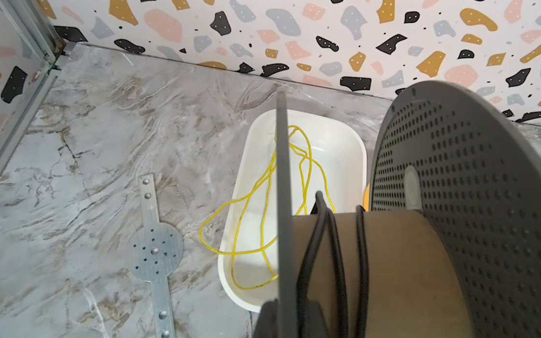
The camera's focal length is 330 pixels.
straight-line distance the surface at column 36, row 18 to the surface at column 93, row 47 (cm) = 8.1
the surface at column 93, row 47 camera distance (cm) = 55.2
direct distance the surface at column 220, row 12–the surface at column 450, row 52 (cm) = 36.4
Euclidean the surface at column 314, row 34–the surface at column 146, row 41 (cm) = 28.2
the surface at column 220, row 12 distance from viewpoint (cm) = 47.9
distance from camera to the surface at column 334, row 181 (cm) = 48.3
